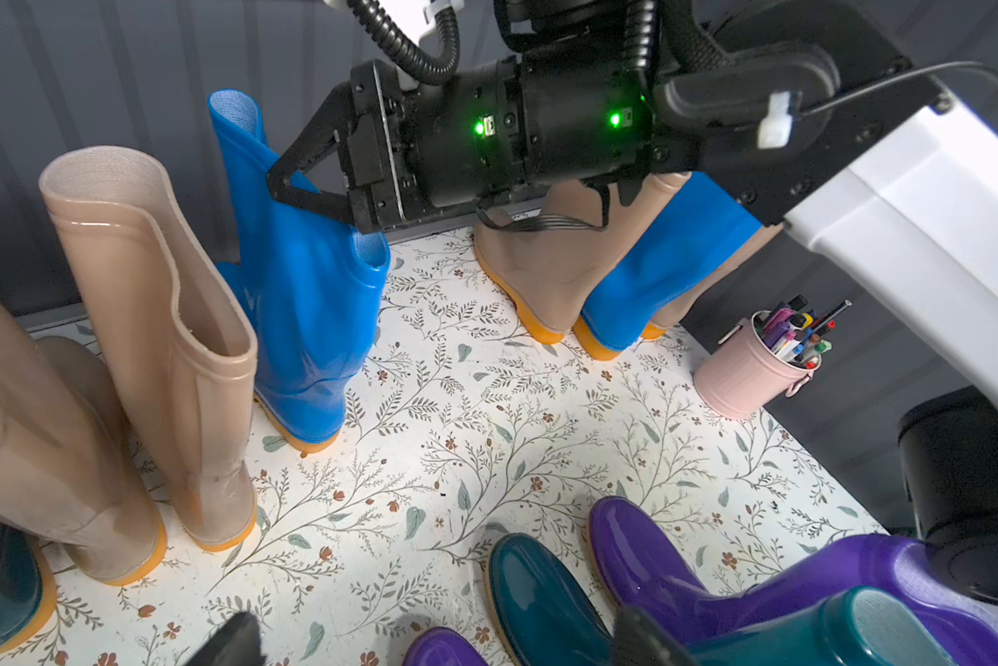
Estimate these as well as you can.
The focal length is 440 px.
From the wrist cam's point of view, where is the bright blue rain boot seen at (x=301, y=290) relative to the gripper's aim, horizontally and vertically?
Left 8.9 cm, up 0.2 cm.

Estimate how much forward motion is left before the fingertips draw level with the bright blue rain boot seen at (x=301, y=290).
~23.0 cm.

